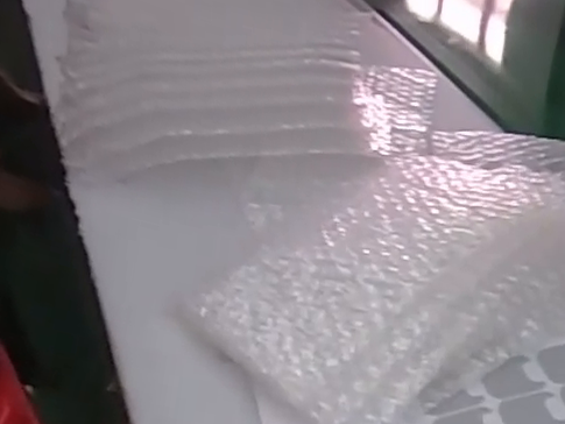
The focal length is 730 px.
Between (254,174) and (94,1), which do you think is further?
(94,1)

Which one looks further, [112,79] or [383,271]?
[112,79]

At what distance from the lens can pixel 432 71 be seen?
66.1cm

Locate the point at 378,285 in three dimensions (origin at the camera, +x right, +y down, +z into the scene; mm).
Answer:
(50, 39, 384)

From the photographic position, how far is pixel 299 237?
426 millimetres

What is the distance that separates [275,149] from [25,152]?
58.98 inches

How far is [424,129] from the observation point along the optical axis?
0.577 meters

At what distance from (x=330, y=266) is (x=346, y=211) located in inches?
2.12

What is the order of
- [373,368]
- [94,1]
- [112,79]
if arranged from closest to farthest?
[373,368] < [112,79] < [94,1]

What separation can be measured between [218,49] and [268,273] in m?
0.223

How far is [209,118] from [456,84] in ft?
0.879

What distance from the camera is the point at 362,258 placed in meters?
0.401

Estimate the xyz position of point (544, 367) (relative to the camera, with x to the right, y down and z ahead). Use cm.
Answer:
(14.4, 8.6, 38.5)

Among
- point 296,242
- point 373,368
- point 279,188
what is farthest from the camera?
point 279,188

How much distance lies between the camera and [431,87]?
25.23 inches

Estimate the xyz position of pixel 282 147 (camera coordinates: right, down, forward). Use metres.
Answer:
(0.001, -0.044, 0.505)

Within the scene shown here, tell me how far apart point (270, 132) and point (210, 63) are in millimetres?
81

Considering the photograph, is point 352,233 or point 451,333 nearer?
point 451,333

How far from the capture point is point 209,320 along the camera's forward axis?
1.319 ft

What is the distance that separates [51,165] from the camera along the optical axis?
1843mm

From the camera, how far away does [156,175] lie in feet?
1.691

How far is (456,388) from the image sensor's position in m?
0.372

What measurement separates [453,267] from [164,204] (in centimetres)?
20.8
